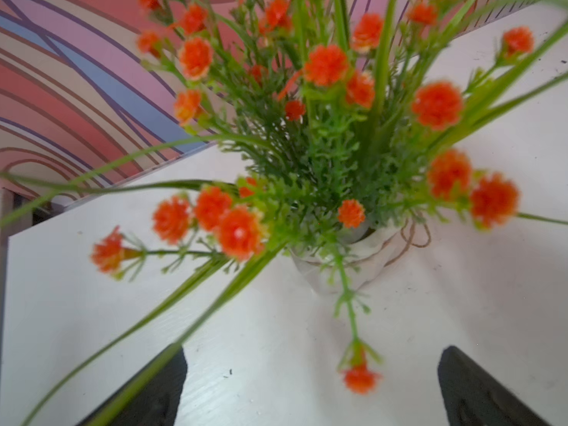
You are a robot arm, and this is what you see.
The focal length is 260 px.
Need depth of the point at (117,109) from the camera. 26.0 cm
Find the distance between the point at (353,208) and the camera. 8.8 cm
Compared to the point at (453,359), how much farther from the lens is the point at (516,152)? 13.3 cm
What is the distance between the point at (510,8) and the point at (117,109), measured point to point? 46.3 cm
what depth is the point at (563,167) at 19.8 cm
Can you see whether the point at (510,8) or the point at (10,174) is farther from the camera? the point at (510,8)
